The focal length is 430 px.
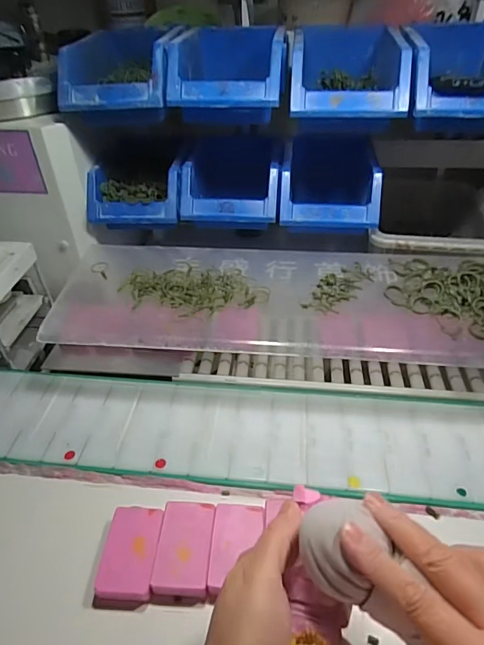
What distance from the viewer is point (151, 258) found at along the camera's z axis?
534mm

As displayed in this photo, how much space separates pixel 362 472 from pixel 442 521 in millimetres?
78

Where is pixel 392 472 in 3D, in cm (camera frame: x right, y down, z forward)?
(14.6, 14.6, 41.5)

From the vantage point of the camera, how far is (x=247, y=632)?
22.6 cm

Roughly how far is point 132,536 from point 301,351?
29.5 centimetres

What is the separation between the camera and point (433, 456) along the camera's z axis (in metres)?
0.428

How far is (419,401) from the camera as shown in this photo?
48.3 centimetres

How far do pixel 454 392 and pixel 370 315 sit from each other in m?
0.134

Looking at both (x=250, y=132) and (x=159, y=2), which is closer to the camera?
(x=250, y=132)

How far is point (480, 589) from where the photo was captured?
209 millimetres

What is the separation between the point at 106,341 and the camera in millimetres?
441

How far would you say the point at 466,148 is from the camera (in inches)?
25.05

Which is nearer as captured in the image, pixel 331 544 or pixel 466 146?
pixel 331 544

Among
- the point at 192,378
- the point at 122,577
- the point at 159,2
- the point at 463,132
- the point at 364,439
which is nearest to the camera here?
the point at 122,577

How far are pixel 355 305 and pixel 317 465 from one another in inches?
8.70

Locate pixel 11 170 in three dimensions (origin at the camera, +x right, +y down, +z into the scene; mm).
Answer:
(-288, -191, 536)

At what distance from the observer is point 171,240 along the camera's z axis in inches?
31.03

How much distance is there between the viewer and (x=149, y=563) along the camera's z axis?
0.347 metres

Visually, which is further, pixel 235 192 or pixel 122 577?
pixel 235 192

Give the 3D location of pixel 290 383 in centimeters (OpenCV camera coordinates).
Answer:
(5.9, 7.3, 51.6)

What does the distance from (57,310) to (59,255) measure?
143 mm

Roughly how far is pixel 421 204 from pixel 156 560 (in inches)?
24.66

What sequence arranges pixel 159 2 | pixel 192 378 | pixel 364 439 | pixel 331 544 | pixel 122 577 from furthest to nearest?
pixel 159 2, pixel 192 378, pixel 364 439, pixel 122 577, pixel 331 544
